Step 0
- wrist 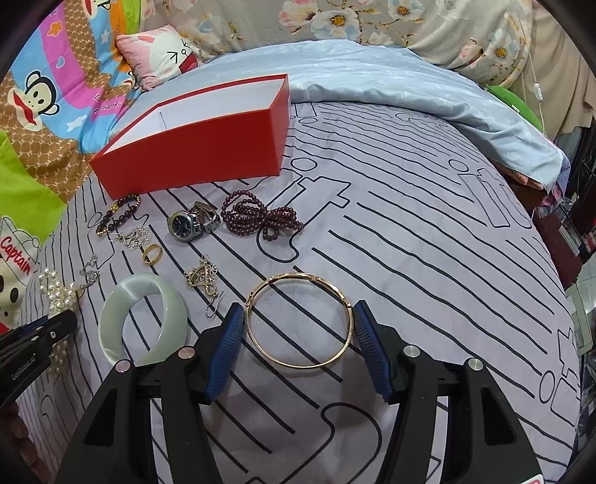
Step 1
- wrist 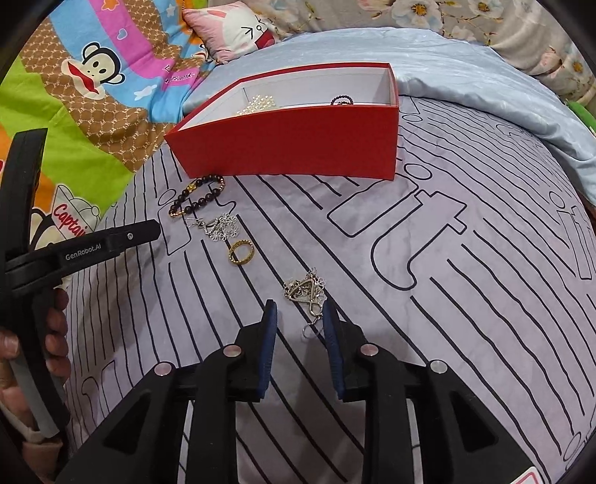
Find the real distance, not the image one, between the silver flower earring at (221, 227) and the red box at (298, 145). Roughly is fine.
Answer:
around 9 centimeters
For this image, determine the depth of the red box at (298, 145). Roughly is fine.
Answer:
around 17 centimeters
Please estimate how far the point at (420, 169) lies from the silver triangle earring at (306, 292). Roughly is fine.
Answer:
around 15 centimeters
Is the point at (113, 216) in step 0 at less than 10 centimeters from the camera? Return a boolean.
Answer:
false
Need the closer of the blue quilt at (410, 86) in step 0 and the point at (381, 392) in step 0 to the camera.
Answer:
the point at (381, 392) in step 0
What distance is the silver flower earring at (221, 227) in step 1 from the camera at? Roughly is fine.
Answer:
around 19 centimeters
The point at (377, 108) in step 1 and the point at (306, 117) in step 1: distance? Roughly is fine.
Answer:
around 5 centimeters
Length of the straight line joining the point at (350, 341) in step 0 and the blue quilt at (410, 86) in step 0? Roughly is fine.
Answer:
around 48 centimeters
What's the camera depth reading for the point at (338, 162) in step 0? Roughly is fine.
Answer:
around 21 centimeters
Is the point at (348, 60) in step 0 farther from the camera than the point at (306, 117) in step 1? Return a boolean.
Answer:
true
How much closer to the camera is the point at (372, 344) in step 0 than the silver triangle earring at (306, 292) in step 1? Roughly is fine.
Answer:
5 centimeters
